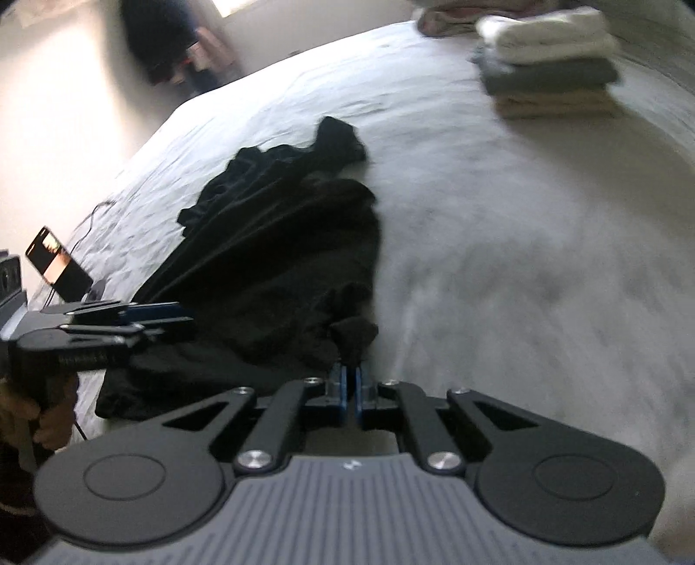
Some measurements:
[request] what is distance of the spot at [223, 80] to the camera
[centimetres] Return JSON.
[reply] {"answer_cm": 209}
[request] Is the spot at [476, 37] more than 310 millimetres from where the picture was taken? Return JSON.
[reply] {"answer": true}
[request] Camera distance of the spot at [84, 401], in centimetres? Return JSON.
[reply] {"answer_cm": 32}
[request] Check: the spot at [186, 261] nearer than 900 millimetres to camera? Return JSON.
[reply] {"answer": true}
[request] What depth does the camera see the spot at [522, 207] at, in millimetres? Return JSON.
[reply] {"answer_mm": 257}
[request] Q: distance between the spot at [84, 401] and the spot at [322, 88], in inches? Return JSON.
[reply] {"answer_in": 32}
